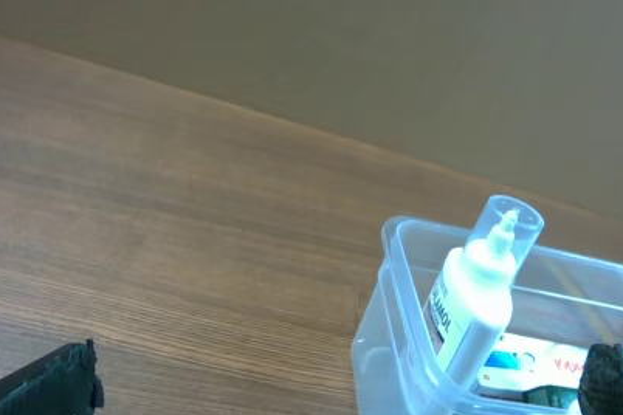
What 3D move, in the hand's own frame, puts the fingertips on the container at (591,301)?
Right: 177 millimetres; down: 153 millimetres; forward: 214 millimetres.
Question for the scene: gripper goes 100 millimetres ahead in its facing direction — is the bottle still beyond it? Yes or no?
Yes.
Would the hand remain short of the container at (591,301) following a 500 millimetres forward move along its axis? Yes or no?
No.
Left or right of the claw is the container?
Right.
